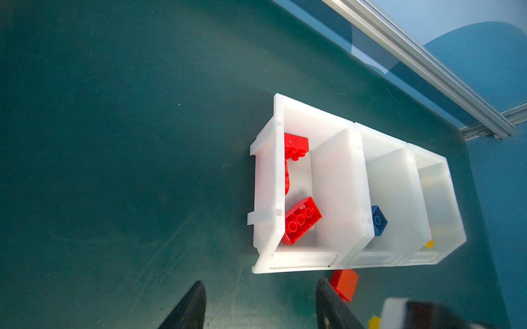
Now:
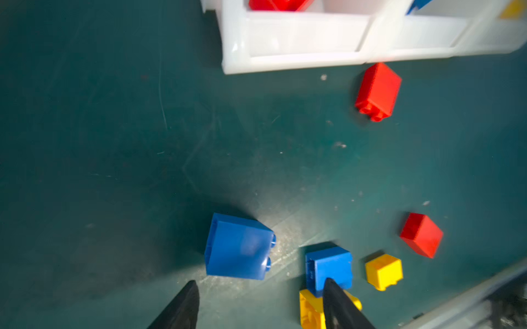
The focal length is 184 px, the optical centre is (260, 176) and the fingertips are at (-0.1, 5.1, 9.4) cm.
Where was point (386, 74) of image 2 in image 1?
[349, 272]
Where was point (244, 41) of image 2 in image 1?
[268, 264]
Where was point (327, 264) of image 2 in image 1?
out of view
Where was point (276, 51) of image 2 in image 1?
[284, 266]
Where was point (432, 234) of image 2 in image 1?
out of view
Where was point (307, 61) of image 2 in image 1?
[300, 270]
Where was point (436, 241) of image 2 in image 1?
out of view
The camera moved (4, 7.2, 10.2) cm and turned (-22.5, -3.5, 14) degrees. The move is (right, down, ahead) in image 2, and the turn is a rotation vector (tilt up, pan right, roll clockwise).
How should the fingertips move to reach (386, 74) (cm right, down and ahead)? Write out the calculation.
In image 1: (349, 272)
Lens distortion: small, but non-square pixels can throw off triangulation
Depth ≈ 17.2 cm
Right of the camera ≈ 11.8 cm
Down from the camera ≈ -8.9 cm
From the fingertips = (right, down, depth) - fingertips = (11.8, -8.9, 17.2) - (-0.1, 5.1, 9.4) = (11.9, -14.0, 7.8) cm
Would closing now pinch that exact spot? no
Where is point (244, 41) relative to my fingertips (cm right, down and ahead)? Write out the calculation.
In image 1: (268, 264)
Lens distortion: small, but non-square pixels can throw off triangulation
Depth ≈ 10.3 cm
Right of the camera ≈ -0.9 cm
Down from the camera ≈ -7.1 cm
From the fingertips = (right, down, depth) - fingertips = (-0.9, -7.1, 10.3) - (-0.1, 5.1, 9.4) = (-0.8, -12.2, 0.9) cm
Would closing now pinch that exact spot? no
